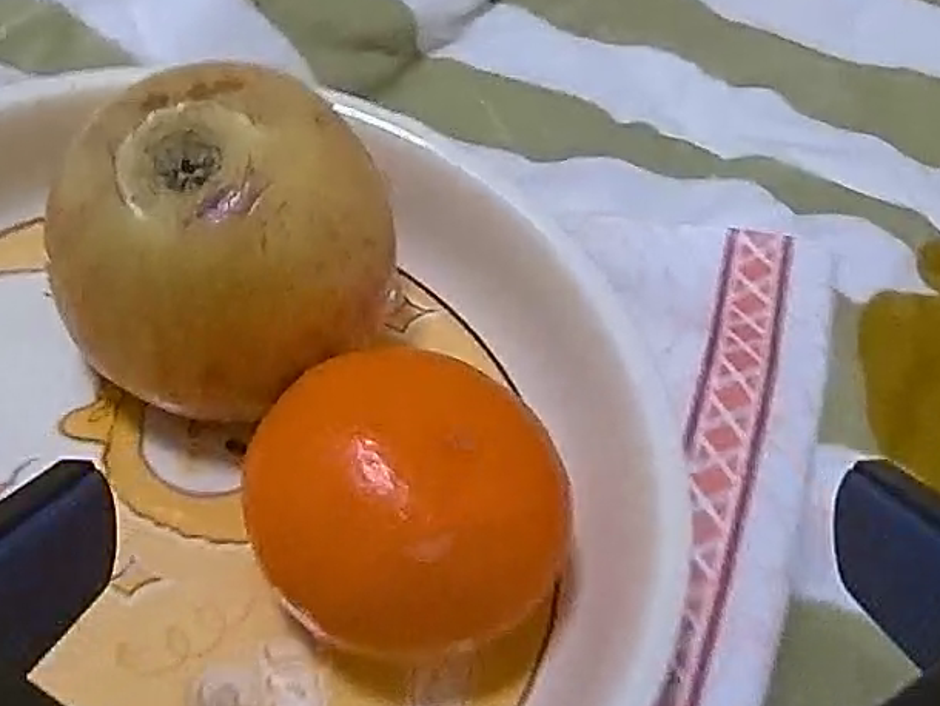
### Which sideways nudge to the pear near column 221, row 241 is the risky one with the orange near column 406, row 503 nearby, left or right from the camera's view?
right

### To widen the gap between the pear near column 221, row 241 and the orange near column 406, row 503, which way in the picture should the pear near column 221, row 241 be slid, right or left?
left

